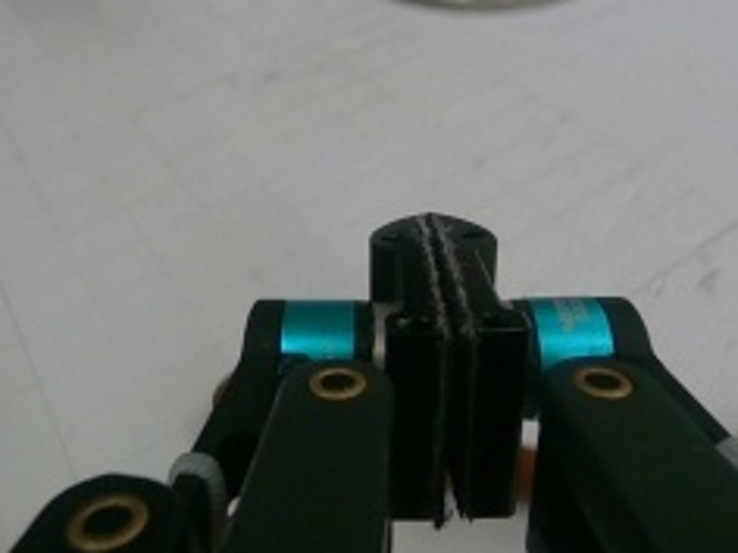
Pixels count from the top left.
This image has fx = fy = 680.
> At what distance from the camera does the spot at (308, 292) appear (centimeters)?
21.4 cm.
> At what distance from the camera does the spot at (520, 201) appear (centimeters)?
23.9 cm.
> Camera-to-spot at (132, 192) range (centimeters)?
25.3 cm.
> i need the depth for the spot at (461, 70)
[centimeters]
30.2 cm.
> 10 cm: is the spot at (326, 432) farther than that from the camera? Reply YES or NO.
NO.
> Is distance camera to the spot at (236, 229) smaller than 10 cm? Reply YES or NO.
NO.
